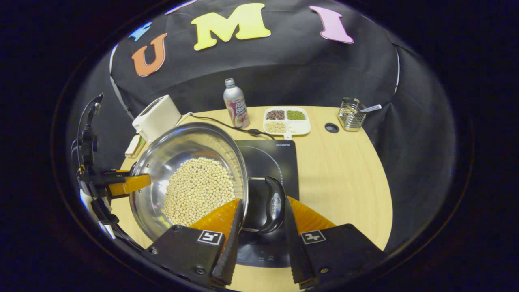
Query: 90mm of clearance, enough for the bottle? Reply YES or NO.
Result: YES.
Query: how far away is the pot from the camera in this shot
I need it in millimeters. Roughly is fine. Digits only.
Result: 222
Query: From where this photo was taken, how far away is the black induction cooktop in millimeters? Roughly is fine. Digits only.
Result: 290
